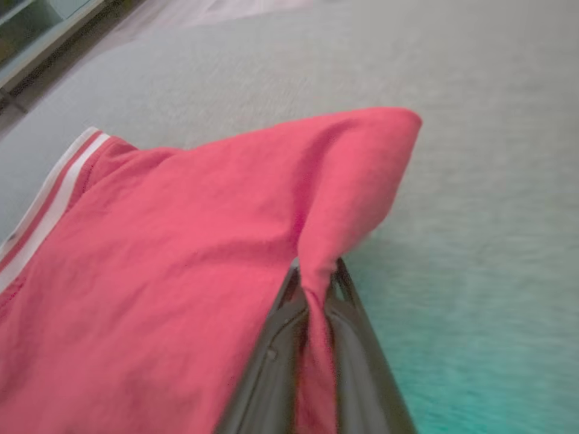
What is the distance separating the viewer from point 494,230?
0.108 m

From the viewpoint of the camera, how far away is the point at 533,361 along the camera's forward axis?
0.274ft

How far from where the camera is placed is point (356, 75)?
7.59 inches

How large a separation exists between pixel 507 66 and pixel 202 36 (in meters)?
0.319

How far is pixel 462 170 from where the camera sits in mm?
126

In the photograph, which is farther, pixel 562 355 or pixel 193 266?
pixel 193 266

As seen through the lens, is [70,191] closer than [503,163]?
No

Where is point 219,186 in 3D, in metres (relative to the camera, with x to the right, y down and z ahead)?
(-0.035, -0.015, 0.153)

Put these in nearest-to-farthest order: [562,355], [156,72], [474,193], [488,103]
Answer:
[562,355], [474,193], [488,103], [156,72]

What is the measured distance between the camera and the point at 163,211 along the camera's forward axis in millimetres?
162

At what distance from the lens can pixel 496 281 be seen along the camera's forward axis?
0.099m

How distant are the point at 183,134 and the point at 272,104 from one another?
70mm

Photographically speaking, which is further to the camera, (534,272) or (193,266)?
(193,266)

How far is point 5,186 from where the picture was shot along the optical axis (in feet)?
1.023

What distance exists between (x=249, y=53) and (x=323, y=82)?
0.345 feet

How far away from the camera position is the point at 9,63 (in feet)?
5.462

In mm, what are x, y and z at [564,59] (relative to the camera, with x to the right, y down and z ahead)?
(140, -81, 142)

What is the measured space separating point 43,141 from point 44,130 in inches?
1.25

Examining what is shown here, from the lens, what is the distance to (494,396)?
0.083 m

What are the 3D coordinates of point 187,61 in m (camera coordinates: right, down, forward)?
(-0.100, -0.154, 0.314)

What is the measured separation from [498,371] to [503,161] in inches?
3.36

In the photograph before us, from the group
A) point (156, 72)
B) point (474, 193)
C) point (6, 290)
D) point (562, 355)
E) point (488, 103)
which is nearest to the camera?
point (562, 355)

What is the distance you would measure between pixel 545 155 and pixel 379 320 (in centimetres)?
9.8
